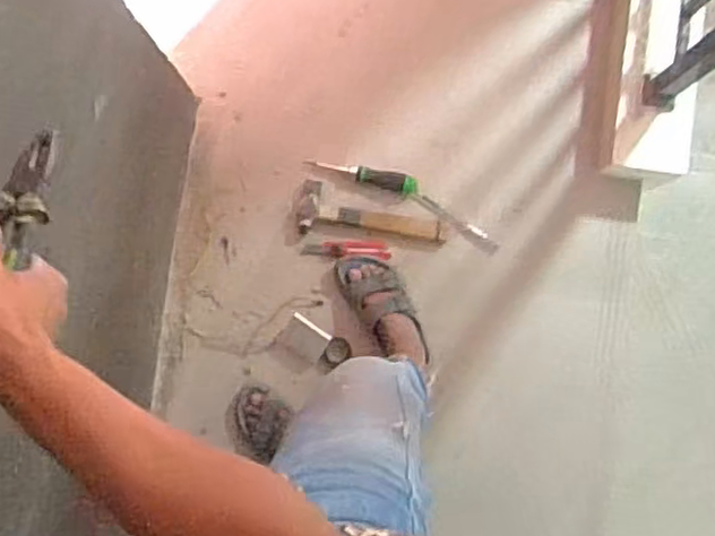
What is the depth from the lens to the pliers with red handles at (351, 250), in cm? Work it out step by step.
Edge pixels: (302, 248), (390, 250)
Real size across the line of sight ≈ 17.9 cm
Size in the image = √((390 − 302)² + (250 − 248)²) = 88 px
Focal length ≈ 730 px
Depth = focal length × real size / size in the image = 730 × 17.9 / 88 = 148.5 cm
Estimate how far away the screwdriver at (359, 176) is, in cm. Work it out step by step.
Edge pixels: (307, 161), (418, 192)
Real size across the line of sight ≈ 23.5 cm
Size in the image = √((418 − 307)² + (192 − 161)²) = 115 px
Depth = focal length × real size / size in the image = 730 × 23.5 / 115 = 149.2 cm
